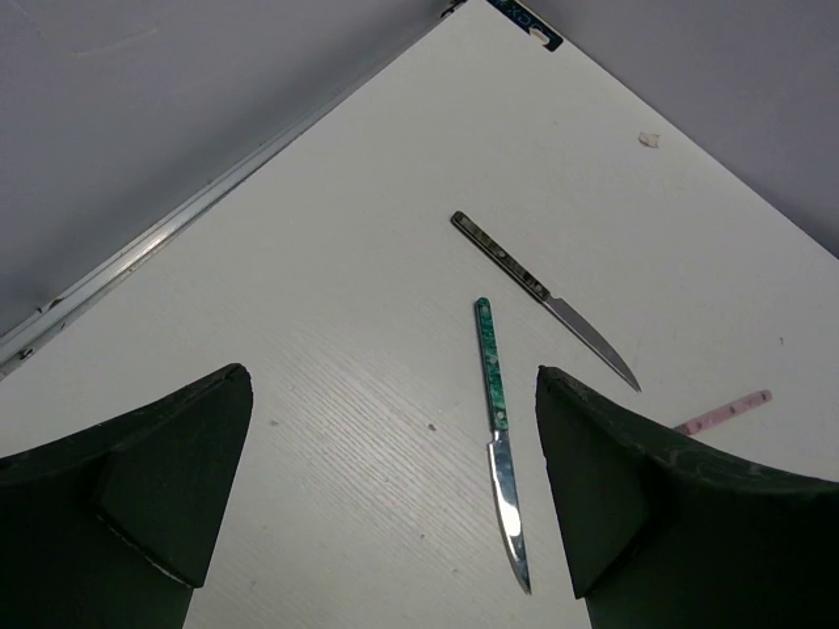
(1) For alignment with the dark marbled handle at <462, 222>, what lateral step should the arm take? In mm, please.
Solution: Estimate: 52 mm to the right.
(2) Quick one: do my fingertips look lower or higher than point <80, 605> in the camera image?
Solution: In the camera image, the fingertips appear higher than point <80, 605>.
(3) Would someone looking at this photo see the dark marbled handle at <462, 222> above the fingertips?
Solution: Yes.
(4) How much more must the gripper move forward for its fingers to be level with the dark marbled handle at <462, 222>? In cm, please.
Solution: Still 29.1 cm.
